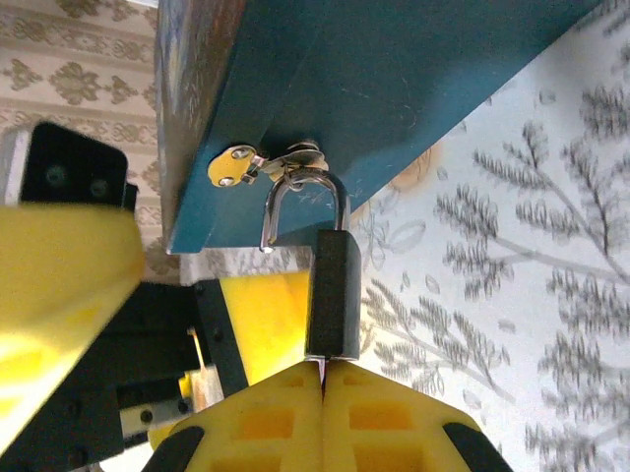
Question: Which is at a greater distance from the camera, the point at x=11, y=214 or the point at x=167, y=296? Answer in a sentence.
Answer: The point at x=167, y=296 is further away.

Question: Looking at this photo, what's the depth of the padlock at x=333, y=295? Measure in mm. Tell me briefly.
Answer: 86mm or so.

Question: Let me know the depth of the key at x=322, y=366. Measure in mm. Tell me briefly.
Answer: About 88mm from the camera.

Question: The point at x=27, y=37 — depth? Measure in mm. Tell me briefly.
Answer: Close to 591mm.

Question: Figure out whether the point at x=24, y=197 or the point at x=316, y=134 is nearer the camera. Tell me briefly.
Answer: Closer: the point at x=316, y=134

Question: If I'm looking through this camera, how far away is the point at x=283, y=112? Measure in mm. Answer in a sentence.
Answer: Its depth is about 93mm.

Question: Tell me the distance from the viewpoint to the point at x=591, y=375. Measure in mm. Answer in a sentence.
Answer: The depth is 86mm.

Question: Tell me the distance between the padlock at x=333, y=295 and the key at x=322, y=366. Measure in mm. Tell me briefly.
Answer: 17mm or so.

